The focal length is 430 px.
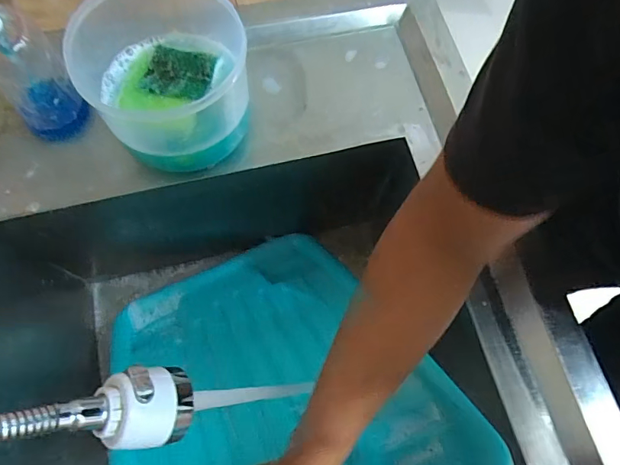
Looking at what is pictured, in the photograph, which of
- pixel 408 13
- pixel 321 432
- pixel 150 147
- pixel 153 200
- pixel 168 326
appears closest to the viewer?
pixel 321 432

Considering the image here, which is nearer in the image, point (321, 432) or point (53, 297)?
point (321, 432)

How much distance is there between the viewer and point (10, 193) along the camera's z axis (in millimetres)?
482

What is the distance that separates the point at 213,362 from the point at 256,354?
0.06 m

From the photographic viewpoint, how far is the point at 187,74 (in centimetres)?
47.7

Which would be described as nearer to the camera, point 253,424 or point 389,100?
point 253,424

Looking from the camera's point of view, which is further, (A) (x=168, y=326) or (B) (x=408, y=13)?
(A) (x=168, y=326)

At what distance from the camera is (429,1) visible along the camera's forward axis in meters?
0.58

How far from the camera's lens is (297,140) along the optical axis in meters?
0.53

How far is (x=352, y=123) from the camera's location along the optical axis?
1.795ft

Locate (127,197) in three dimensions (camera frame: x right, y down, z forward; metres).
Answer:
(-0.214, -0.041, 0.505)

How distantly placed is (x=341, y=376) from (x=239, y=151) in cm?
28.4

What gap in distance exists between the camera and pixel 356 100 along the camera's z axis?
56.1 centimetres

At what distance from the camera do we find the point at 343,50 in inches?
22.83

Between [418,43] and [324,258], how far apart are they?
332 millimetres

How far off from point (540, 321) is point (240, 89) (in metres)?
0.39

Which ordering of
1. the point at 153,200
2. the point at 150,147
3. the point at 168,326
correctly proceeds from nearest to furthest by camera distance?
1. the point at 150,147
2. the point at 153,200
3. the point at 168,326

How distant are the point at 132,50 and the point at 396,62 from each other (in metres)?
0.33

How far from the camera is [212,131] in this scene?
45.1 centimetres

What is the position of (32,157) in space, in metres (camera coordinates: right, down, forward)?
(-0.318, -0.085, 0.496)

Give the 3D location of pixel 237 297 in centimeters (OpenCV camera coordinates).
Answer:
(-11.0, 9.8, 65.4)

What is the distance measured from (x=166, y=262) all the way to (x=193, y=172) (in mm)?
301

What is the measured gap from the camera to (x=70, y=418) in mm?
247
